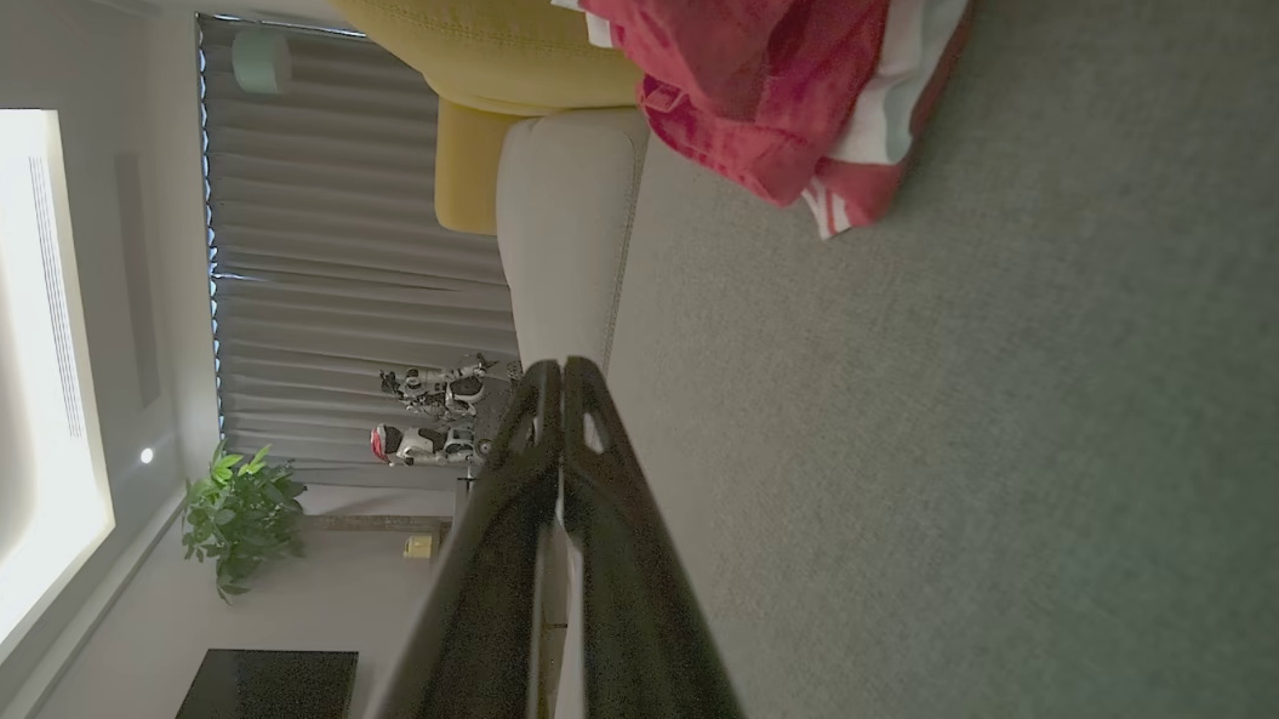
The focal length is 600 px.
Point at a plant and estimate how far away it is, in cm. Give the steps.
Pixel: (240, 508)
Opposite edges: (196, 557), (293, 468)
Apparent span = √((293 − 196)² + (557 − 468)²) = 132 px
Real span ≈ 71.4 cm
Depth = focal length × real span ÷ apparent span = 600 × 71.4 ÷ 132 = 324.5 cm
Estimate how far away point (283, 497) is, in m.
3.417
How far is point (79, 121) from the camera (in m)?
2.772
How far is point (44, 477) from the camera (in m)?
2.647
